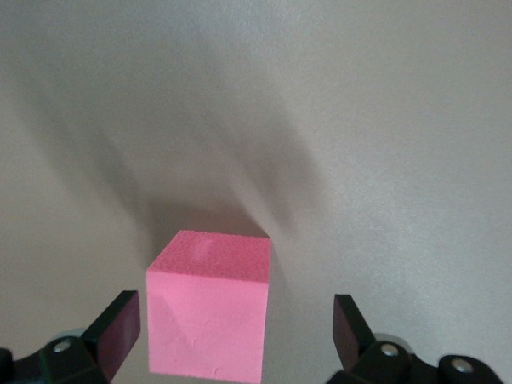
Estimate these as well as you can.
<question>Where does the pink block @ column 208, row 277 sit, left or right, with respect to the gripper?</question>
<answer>That's left.</answer>
